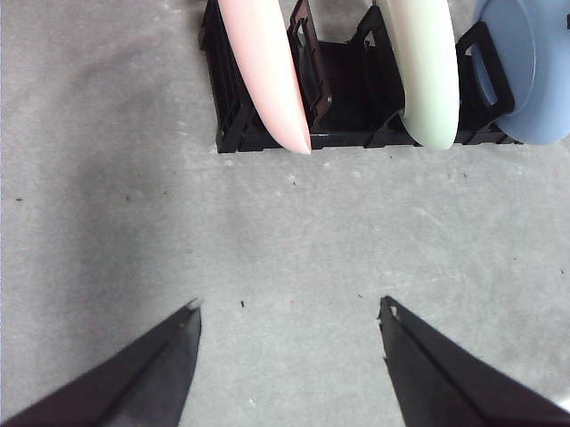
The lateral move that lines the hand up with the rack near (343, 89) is 5 centimetres to the right.
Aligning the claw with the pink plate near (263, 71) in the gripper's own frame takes 2 centimetres to the left and 7 centimetres up.
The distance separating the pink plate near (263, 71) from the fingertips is 18 centimetres.
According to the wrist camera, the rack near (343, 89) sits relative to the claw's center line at 5 centimetres up.
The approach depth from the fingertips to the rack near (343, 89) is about 33 centimetres.
